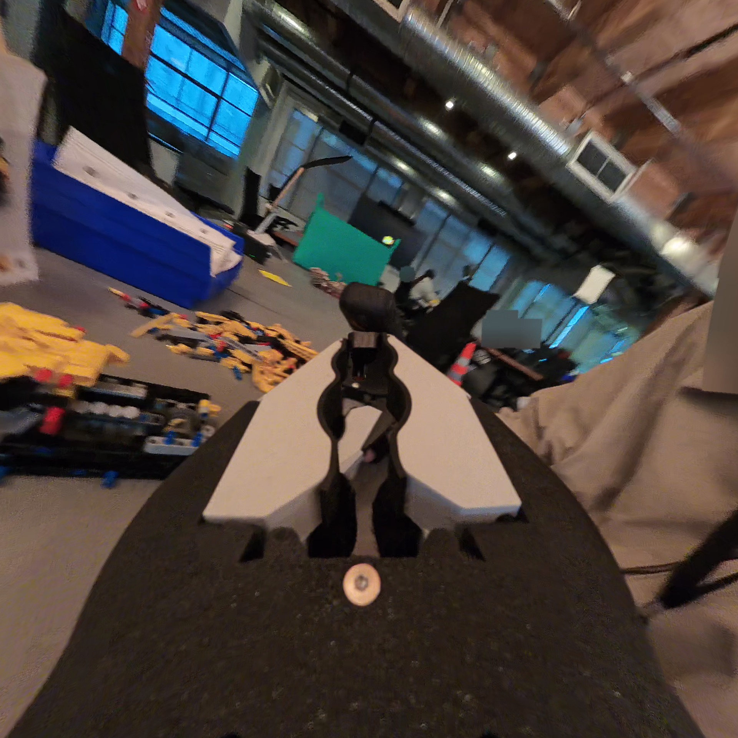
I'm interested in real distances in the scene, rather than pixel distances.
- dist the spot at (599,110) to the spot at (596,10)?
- 1.07 meters
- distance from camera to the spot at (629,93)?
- 3.01 meters
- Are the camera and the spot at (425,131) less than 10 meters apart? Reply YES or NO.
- YES
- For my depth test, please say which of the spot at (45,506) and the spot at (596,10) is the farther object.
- The spot at (596,10)
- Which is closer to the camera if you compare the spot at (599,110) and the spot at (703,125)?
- The spot at (703,125)
